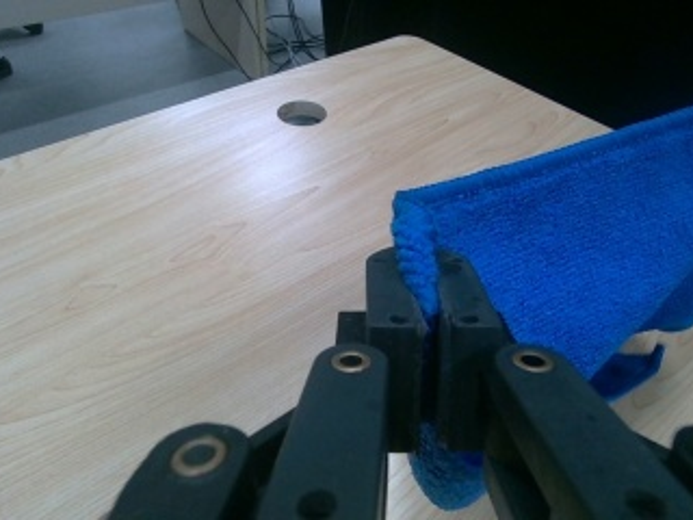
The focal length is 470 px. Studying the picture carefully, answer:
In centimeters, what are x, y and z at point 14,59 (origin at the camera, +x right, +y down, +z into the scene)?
(-116.9, -70.6, 169.4)

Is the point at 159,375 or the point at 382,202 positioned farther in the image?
the point at 382,202

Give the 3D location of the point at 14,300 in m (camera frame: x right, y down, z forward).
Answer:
(-0.210, 0.025, 0.304)

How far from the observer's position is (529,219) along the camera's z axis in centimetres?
13.7

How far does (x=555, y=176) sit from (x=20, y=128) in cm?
167.7

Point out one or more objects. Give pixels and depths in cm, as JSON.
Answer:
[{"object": "cloth", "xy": [609, 241], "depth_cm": 15.5}]

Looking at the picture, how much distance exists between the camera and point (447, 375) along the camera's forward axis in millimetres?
79

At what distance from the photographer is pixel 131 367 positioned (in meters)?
0.276

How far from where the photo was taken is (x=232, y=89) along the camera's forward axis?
50.2 cm

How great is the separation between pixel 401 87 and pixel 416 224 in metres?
0.462

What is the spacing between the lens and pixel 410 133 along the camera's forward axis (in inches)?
18.31

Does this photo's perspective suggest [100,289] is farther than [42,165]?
No

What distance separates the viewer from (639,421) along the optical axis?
0.265 m

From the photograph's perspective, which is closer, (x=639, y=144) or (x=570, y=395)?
(x=570, y=395)

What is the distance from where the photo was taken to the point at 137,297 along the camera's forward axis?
311mm

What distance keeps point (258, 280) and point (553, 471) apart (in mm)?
286

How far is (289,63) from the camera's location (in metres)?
1.778

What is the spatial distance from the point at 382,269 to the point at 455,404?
3.5cm
